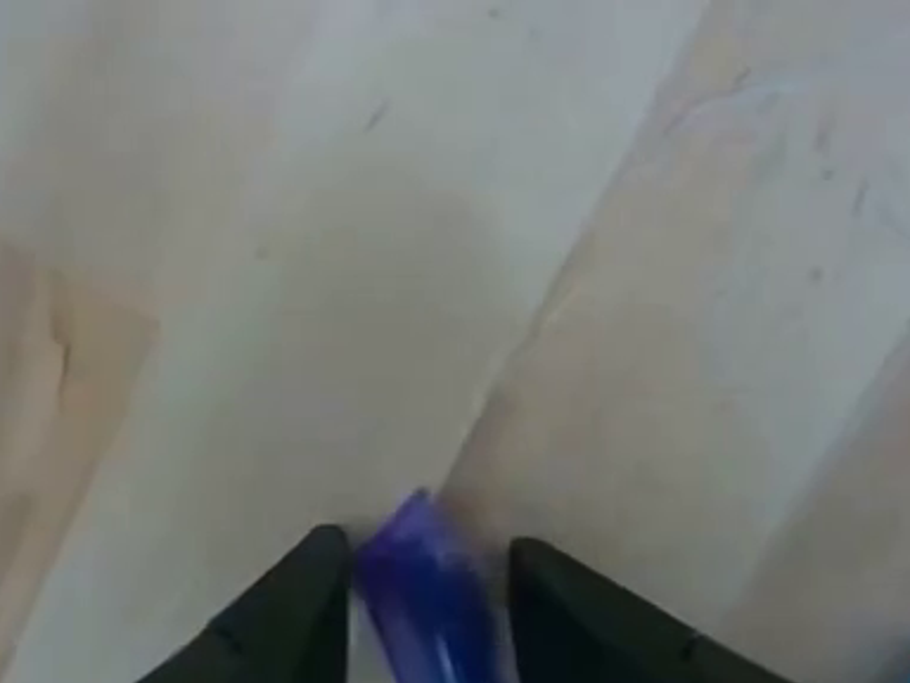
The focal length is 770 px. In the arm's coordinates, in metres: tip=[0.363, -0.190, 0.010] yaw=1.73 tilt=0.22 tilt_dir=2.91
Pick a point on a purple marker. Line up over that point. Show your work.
Purple marker: pixel (427, 629)
Going straight down, the gripper lands at: (435, 567)
Error right in the picture ≈ -0.003 m
Error up in the picture ≈ -0.005 m
Picture right, in the arm's axes = (cos(yaw), sin(yaw)) = (cos(1.73), sin(1.73)) = (-0.159, 0.987)
Picture up, in the arm's axes = (-sin(yaw), cos(yaw)) = (-0.987, -0.159)
Move = error right * picture right + error up * picture up = -0.003 * (-0.159, 0.987) + (-0.005) * (-0.987, -0.159) = (0.005, -0.002) m
New position = tip + move = (0.363, -0.190) + (0.005, -0.002) = (0.368, -0.192) m
Length of the move = sqrt(0.005^2 + (-0.002)^2) = 0.005 m
Lined up to begin with (within 0.02 m)? 0.005 < 0.02, so yes
